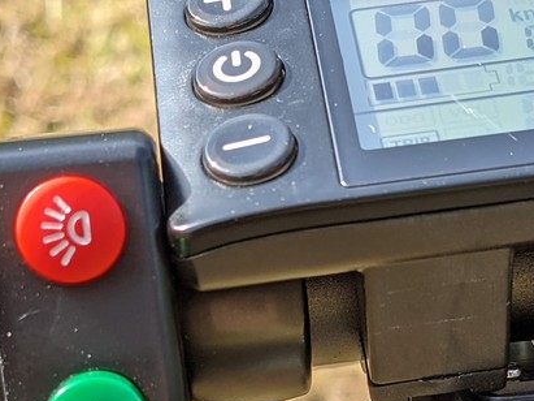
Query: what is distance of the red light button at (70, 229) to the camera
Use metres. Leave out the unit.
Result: 0.223
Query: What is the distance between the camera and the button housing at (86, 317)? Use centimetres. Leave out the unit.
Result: 22.6
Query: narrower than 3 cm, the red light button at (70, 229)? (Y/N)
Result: Y
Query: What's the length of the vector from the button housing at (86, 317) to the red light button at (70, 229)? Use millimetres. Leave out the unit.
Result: 11
